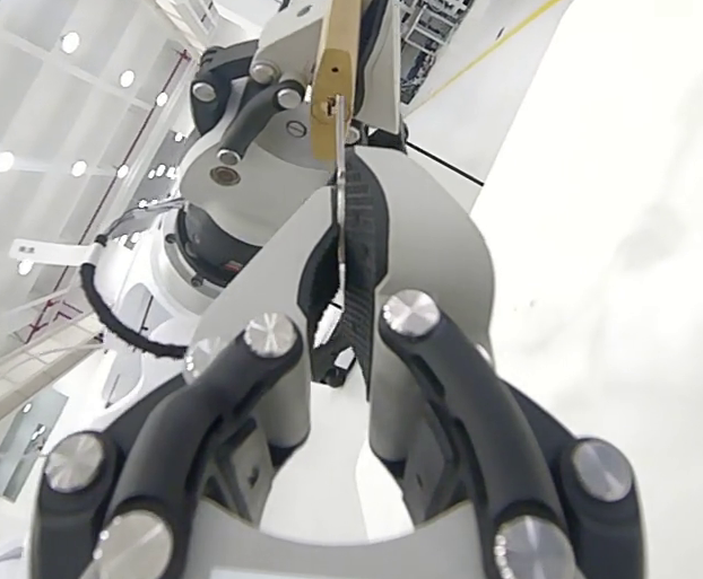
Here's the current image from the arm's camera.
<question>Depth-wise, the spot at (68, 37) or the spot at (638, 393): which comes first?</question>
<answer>the spot at (638, 393)</answer>
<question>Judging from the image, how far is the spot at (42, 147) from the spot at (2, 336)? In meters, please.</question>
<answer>2.11m</answer>
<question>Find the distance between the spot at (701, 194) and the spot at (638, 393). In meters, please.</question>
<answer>0.11m</answer>
